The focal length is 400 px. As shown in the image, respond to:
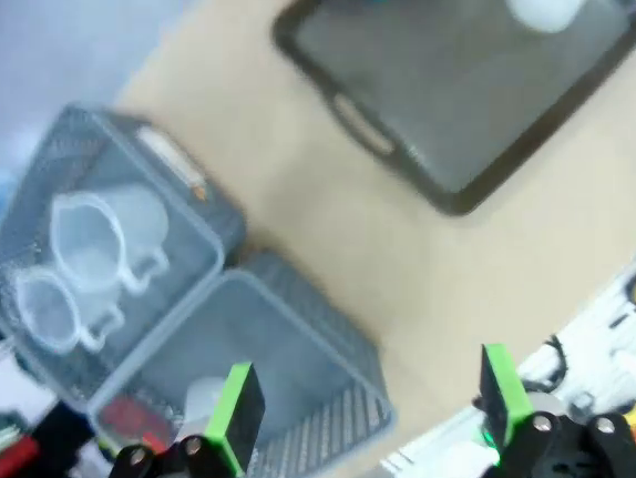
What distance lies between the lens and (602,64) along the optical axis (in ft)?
1.162

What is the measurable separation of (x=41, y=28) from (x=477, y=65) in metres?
1.806

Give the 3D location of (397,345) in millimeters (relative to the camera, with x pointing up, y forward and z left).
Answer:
(-131, 478, -97)

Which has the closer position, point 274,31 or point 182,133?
point 274,31

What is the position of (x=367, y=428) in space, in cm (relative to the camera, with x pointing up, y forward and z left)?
(-19.7, 38.5, -5.0)

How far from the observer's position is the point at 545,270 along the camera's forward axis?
0.438 metres

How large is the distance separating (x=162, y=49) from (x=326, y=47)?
0.192m

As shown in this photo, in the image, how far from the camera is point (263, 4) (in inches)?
15.38

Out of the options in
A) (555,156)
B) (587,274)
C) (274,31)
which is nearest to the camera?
(274,31)

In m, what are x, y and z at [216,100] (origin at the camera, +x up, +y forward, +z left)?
(0.155, 0.422, 0.113)

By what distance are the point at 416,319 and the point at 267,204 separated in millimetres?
222

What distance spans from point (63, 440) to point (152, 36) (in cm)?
152.0

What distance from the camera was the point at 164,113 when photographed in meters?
0.431

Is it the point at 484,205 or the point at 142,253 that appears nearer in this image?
the point at 142,253

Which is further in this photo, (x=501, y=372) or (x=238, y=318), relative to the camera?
(x=238, y=318)

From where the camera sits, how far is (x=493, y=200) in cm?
42.4

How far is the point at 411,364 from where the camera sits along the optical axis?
0.483 m

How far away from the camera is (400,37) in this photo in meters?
0.384

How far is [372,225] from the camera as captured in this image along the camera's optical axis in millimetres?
444

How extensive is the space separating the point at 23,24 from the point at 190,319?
1789 mm

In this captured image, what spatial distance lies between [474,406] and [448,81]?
20.73 inches

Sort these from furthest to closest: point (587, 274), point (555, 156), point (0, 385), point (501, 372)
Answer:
1. point (0, 385)
2. point (587, 274)
3. point (555, 156)
4. point (501, 372)

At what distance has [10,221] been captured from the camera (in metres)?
0.356
